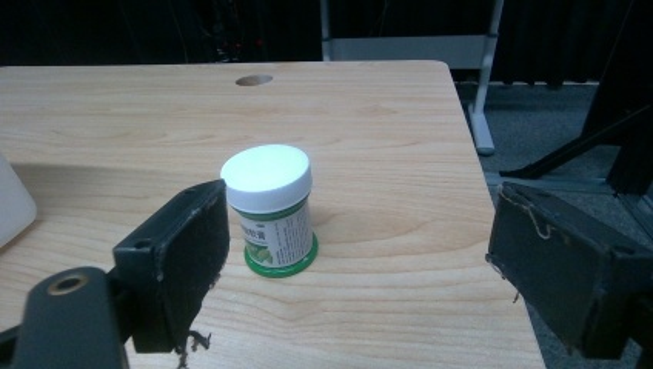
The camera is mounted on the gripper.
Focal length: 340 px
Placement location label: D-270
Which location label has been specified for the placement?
The specified placement location label is D-270.
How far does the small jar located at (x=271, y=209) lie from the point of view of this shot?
about 14.3 centimetres
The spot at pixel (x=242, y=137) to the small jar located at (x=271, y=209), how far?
about 17.6 centimetres
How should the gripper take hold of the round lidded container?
Grip its sides gently, keeping it upright.
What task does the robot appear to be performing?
The gripper appears to be approaching an object on the table, possibly to grasp it.
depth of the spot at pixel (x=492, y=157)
about 131.0 centimetres
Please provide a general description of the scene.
A small container with a white lid and a green base stands on a light wood-grain table, with the dark jaws of a gripper open in the foreground. Part of a white object is visible at the left edge. Behind the table are dark curtains, a pale metal frame and a grey floor.
